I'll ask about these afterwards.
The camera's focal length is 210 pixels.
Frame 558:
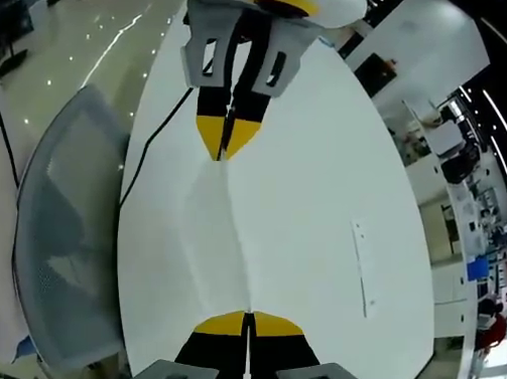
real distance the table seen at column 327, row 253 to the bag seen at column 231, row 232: 24 cm.
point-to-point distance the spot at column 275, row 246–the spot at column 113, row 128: 43 cm.
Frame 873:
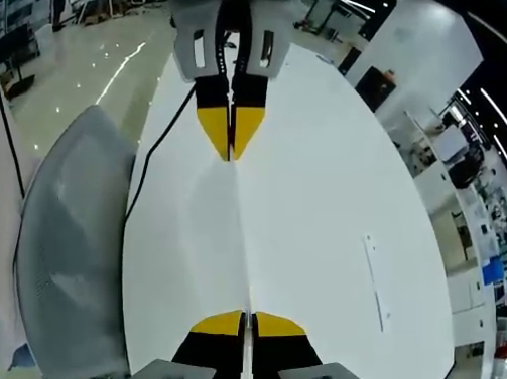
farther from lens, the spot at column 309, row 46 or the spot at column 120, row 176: The spot at column 309, row 46.
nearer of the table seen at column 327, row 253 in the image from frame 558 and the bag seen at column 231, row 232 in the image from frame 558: The bag.
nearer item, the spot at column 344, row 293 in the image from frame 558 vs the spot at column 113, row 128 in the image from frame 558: The spot at column 113, row 128 in the image from frame 558.
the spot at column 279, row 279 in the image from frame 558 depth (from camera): 40 cm.
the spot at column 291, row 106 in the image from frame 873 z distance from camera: 75 cm.
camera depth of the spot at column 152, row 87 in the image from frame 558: 47 cm.
